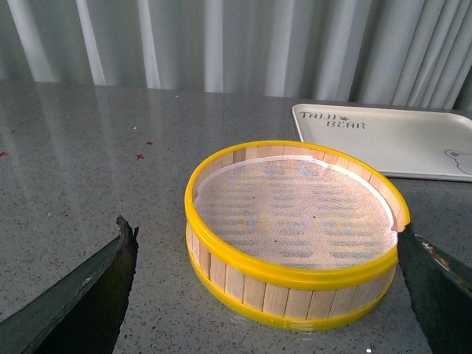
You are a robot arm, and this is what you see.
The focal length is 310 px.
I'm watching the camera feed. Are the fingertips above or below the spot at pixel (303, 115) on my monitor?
Below
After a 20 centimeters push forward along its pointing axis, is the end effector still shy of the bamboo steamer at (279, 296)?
No
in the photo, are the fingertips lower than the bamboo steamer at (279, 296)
No
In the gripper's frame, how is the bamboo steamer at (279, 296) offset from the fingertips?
Right 0.024 meters, down 0.127 meters and forward 0.081 meters
